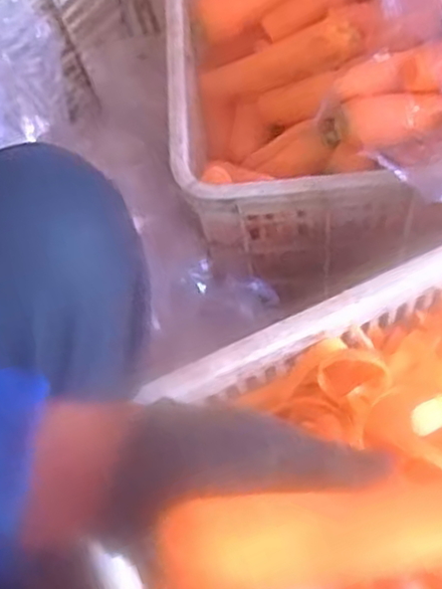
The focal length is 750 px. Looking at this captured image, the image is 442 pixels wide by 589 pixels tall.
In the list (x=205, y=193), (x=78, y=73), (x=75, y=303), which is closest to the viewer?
(x=75, y=303)

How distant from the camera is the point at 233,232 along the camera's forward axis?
772 millimetres

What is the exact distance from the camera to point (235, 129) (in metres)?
0.87

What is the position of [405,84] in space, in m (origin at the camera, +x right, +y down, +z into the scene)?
(0.174, -0.195, 0.711)

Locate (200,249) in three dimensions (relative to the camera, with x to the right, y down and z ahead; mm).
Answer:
(-19, -45, 803)

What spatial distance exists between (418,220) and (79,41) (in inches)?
16.41

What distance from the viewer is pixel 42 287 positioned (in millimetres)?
447

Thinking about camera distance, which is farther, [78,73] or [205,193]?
[78,73]

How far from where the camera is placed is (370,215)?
757 millimetres

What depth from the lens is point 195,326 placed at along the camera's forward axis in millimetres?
787

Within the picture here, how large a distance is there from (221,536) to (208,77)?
2.212 ft

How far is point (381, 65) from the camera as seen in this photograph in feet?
2.38

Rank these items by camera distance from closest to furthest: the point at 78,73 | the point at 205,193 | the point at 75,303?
1. the point at 75,303
2. the point at 205,193
3. the point at 78,73

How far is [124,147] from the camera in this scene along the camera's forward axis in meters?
0.86

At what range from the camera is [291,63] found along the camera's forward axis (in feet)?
2.69

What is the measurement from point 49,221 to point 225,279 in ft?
1.26

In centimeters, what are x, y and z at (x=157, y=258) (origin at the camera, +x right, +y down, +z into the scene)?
(-6.3, -3.6, 80.4)

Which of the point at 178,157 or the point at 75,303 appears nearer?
the point at 75,303

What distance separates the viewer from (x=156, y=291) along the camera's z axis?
801 mm

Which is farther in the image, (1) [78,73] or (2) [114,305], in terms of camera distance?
(1) [78,73]

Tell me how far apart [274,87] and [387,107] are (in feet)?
0.58

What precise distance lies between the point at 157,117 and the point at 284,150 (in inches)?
6.47

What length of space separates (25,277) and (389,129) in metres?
0.39
